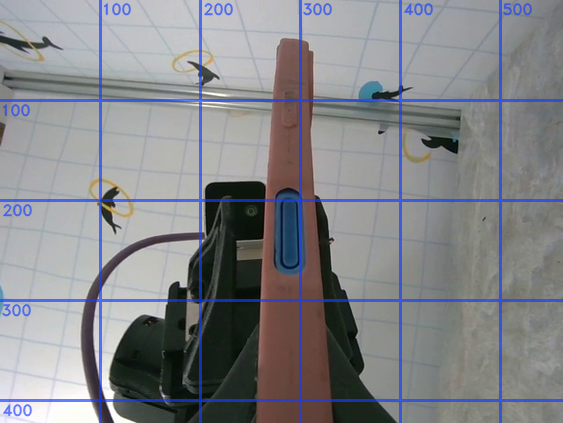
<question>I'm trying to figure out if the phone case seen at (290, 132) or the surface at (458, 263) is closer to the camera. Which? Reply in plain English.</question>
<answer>That would be the phone case seen at (290, 132).</answer>
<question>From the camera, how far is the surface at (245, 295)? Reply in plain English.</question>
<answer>About 18.5 cm from the camera.</answer>
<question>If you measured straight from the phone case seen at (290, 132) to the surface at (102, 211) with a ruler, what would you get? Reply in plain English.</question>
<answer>They're about 73.4 cm apart.</answer>
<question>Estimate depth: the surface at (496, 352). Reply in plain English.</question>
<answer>About 39.6 cm.</answer>
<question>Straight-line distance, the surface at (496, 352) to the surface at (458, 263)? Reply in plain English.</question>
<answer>approx 16.5 cm</answer>
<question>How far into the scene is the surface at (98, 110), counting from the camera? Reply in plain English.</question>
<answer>Looks like 74.4 cm.</answer>
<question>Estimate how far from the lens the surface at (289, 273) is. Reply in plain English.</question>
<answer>It's about 6.2 cm away.</answer>
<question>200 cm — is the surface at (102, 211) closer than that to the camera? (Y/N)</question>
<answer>Y</answer>
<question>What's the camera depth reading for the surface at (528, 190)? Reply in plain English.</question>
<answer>The surface at (528, 190) sits about 37.5 cm away.</answer>
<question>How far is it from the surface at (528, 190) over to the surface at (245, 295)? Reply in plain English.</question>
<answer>Around 35.2 cm.</answer>
